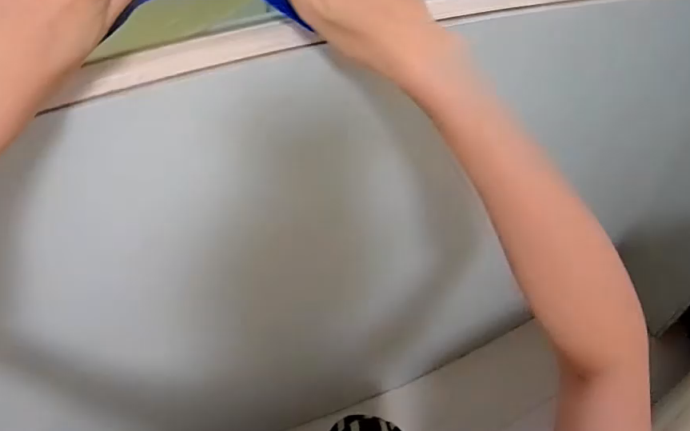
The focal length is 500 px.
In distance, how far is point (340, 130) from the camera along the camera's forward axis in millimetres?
380

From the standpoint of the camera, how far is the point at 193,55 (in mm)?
294

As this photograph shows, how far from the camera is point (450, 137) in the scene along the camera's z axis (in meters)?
0.28

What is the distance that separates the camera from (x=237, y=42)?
0.30m

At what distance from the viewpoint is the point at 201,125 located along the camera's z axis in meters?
0.32

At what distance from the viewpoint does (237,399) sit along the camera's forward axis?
0.73 meters

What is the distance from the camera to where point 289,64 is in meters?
0.32
